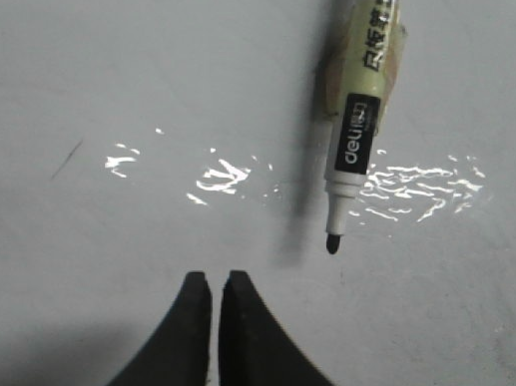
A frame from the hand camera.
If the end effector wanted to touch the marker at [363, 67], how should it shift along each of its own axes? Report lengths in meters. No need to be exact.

0.05 meters right, then 0.04 meters up, then 0.08 meters forward

